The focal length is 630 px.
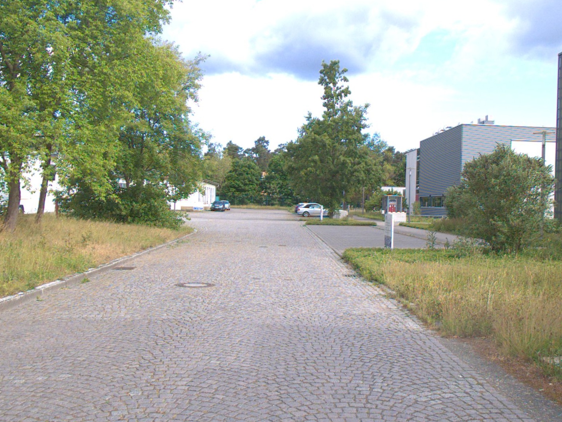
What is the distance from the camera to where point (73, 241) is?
17.8 meters

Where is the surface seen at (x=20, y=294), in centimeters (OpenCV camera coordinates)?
(-407, 124, 1000)

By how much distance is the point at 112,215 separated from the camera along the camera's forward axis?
28171 millimetres

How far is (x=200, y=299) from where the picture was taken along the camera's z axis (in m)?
10.4

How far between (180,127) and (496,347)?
22.5 m

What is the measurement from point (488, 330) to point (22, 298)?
679 cm

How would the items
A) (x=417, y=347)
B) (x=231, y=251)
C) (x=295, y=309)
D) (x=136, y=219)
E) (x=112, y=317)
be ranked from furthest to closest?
(x=136, y=219) → (x=231, y=251) → (x=295, y=309) → (x=112, y=317) → (x=417, y=347)

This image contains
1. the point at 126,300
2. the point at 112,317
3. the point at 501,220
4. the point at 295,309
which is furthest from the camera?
the point at 501,220

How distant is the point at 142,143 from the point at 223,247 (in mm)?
7371

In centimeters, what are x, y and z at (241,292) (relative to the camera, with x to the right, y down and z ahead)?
(-70, 139, 1134)

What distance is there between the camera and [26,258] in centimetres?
1141

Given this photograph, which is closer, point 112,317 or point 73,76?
point 112,317

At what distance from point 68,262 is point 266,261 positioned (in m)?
6.47

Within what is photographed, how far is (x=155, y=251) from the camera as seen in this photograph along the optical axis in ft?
66.5

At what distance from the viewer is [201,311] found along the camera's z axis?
9.19 m

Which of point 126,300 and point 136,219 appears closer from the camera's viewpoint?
point 126,300

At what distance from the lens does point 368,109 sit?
56859 millimetres

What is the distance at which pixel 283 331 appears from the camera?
303 inches

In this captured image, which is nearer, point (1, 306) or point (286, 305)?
point (1, 306)

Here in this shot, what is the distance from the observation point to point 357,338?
7.37 meters

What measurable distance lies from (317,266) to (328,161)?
3784 centimetres

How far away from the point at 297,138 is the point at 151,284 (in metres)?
43.6

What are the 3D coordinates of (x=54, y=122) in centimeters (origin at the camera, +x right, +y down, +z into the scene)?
(-737, -273, 2066)
